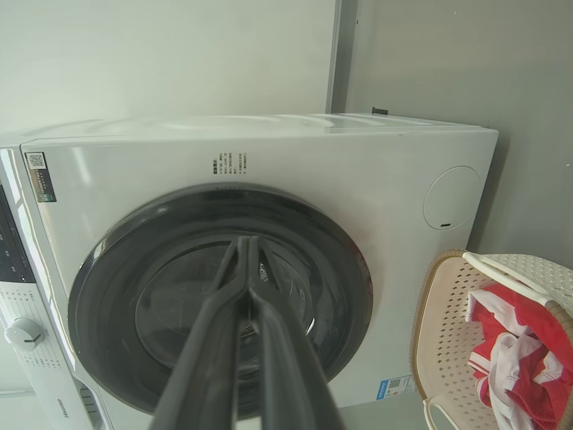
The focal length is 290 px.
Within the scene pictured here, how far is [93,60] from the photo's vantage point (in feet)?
2.774

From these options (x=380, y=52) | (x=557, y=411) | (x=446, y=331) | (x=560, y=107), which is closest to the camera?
(x=557, y=411)

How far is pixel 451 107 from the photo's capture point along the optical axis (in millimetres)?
612

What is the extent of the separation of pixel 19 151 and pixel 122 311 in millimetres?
259

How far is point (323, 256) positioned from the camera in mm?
457

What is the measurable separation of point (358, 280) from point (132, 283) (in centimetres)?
34.9

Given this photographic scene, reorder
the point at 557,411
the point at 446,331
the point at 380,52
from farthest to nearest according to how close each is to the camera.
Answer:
the point at 380,52
the point at 446,331
the point at 557,411

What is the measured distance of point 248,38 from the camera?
2.986ft

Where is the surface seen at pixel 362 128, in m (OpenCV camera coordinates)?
(0.119, -0.136, 0.491)

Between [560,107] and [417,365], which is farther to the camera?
[417,365]

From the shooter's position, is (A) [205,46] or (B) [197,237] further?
(A) [205,46]

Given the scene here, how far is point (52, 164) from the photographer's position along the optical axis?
0.356 m

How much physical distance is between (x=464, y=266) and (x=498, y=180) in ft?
0.546

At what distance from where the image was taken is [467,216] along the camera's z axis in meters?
0.523

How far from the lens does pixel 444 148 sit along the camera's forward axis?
18.52 inches

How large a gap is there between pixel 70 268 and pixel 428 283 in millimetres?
545

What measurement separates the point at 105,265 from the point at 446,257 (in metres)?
0.478

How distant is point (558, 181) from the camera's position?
426 millimetres

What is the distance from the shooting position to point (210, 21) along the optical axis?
0.872 meters

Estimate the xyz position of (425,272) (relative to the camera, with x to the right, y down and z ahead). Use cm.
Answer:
(24.8, 10.4, 54.4)

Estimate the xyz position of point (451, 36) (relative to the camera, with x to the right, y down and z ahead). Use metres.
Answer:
(0.317, -0.342, 0.612)

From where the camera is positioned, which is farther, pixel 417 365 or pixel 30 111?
pixel 30 111

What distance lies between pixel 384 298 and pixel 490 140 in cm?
30.4
